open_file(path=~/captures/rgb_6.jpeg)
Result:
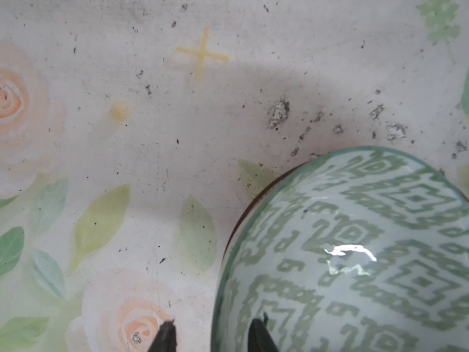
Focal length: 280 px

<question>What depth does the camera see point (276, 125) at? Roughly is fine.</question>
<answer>About 178 millimeters.</answer>
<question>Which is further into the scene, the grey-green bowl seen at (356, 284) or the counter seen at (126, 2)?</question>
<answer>The counter is further away.</answer>
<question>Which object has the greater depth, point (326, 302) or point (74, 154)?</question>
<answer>My answer is point (74, 154).</answer>
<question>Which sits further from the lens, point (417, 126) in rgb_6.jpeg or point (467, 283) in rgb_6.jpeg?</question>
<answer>point (417, 126) in rgb_6.jpeg</answer>
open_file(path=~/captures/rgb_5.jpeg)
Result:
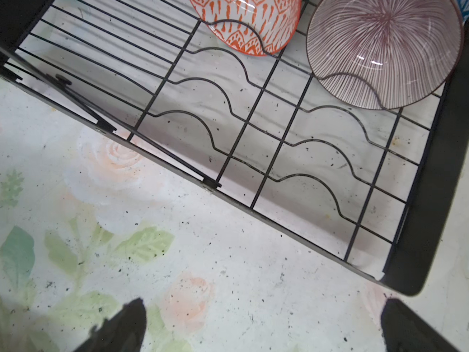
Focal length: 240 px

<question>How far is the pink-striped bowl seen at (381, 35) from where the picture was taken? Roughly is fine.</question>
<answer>208 millimeters from the camera.</answer>
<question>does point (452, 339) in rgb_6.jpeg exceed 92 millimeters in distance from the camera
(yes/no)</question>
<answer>Yes</answer>
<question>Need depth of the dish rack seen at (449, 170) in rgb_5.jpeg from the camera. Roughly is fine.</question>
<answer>It's roughly 157 millimeters from the lens.</answer>
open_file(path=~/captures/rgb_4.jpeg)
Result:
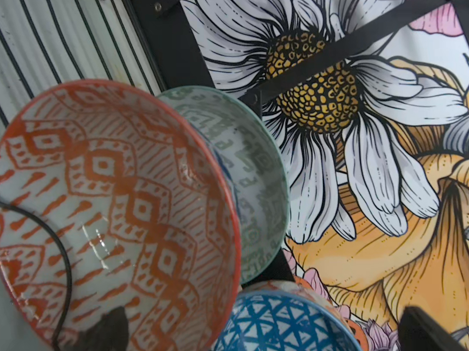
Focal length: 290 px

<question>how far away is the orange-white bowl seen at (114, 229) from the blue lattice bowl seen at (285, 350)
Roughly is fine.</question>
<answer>Around 162 millimeters, point to point.</answer>
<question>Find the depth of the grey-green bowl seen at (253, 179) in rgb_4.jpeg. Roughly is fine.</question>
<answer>Roughly 214 millimeters.</answer>
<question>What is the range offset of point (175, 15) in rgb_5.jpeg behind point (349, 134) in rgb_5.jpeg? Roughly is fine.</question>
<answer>It's 47 millimeters farther away.</answer>
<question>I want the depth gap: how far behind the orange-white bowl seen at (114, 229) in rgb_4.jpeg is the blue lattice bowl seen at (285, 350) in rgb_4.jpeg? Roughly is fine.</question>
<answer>The blue lattice bowl seen at (285, 350) in rgb_4.jpeg is farther by 63 millimeters.</answer>
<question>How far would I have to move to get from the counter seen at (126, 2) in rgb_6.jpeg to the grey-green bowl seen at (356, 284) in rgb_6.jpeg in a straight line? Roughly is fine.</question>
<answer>The distance is about 202 millimeters.</answer>
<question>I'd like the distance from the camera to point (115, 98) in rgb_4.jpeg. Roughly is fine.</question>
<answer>Estimated at 120 millimeters.</answer>
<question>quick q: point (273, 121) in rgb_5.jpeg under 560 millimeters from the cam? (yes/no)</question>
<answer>Yes</answer>
